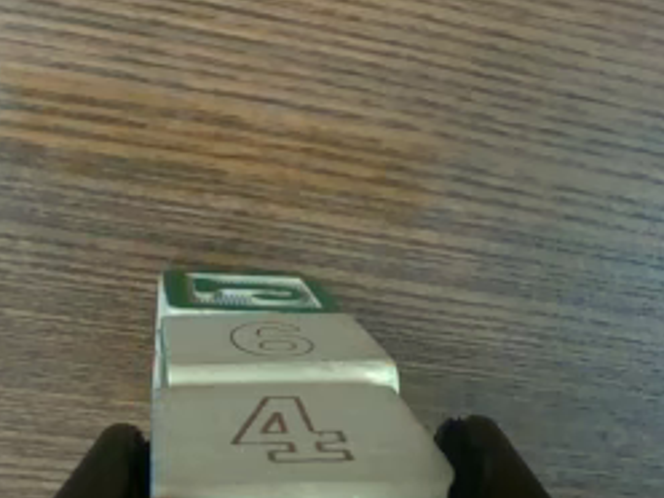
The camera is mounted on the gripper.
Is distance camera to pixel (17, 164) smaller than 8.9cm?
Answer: No.
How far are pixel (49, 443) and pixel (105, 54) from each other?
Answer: 7.5cm.
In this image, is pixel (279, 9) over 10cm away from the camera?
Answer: Yes.
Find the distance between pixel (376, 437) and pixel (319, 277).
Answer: 8.1cm.
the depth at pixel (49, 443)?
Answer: 16.8cm.
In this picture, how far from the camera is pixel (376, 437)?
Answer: 9.5cm.
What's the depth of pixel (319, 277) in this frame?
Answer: 17.4cm.
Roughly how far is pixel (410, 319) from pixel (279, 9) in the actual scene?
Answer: 6.7cm.
